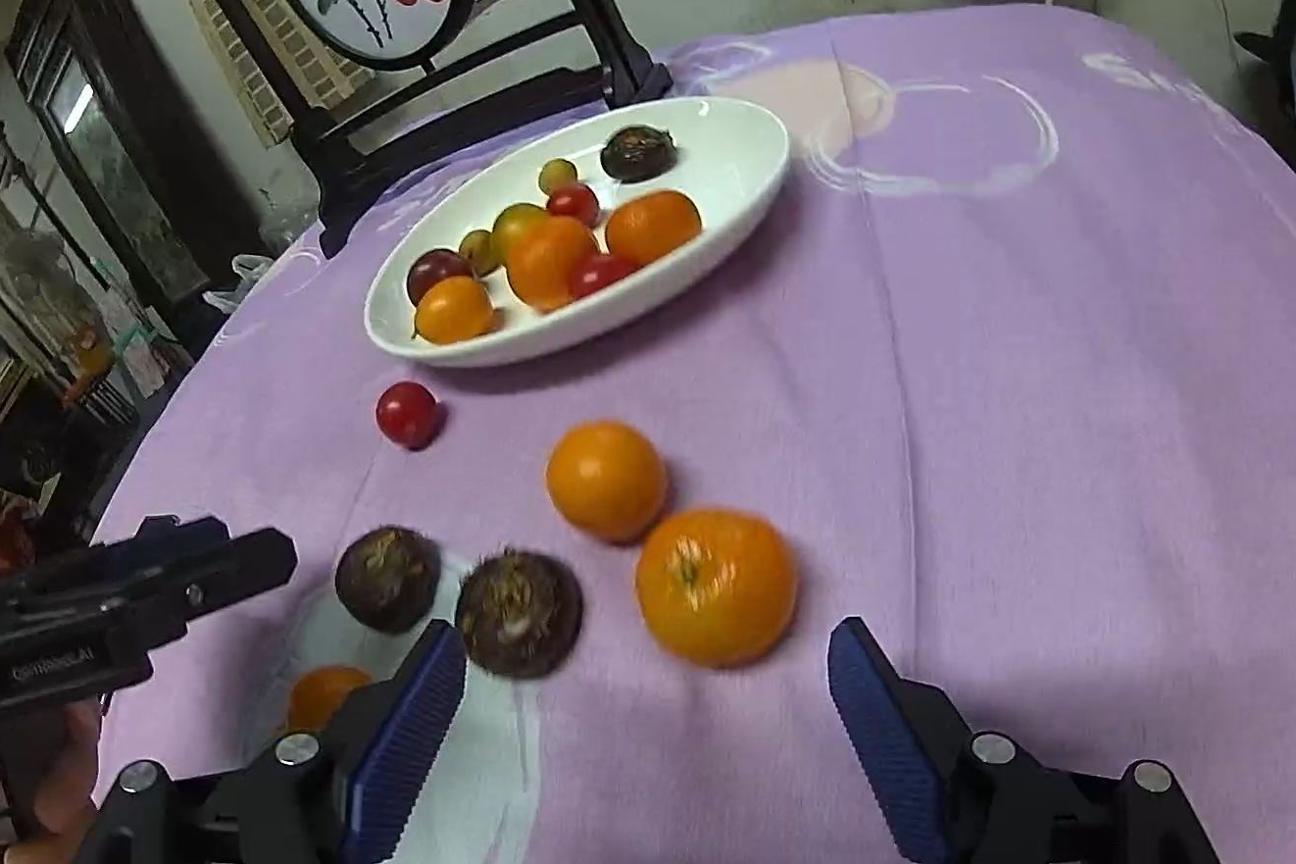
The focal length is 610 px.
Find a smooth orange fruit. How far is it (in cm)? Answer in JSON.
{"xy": [713, 574], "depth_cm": 14.5}
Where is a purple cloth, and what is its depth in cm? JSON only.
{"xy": [1062, 388], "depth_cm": 16.2}
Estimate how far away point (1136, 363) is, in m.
0.153
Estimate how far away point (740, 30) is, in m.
0.845
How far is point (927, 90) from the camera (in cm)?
29.4
